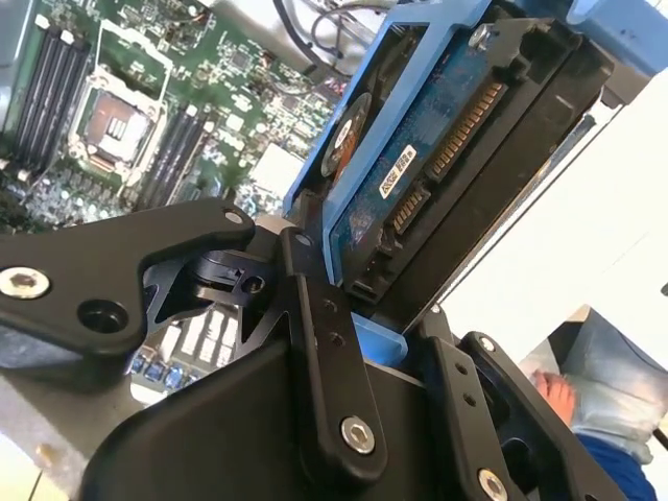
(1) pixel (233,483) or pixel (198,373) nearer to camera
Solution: pixel (233,483)
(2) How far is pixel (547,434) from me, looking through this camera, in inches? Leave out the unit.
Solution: 3.8
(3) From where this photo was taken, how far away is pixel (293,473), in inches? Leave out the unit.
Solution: 2.6
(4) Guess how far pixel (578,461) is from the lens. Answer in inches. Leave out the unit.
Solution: 3.6
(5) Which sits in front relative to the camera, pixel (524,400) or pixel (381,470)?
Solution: pixel (381,470)
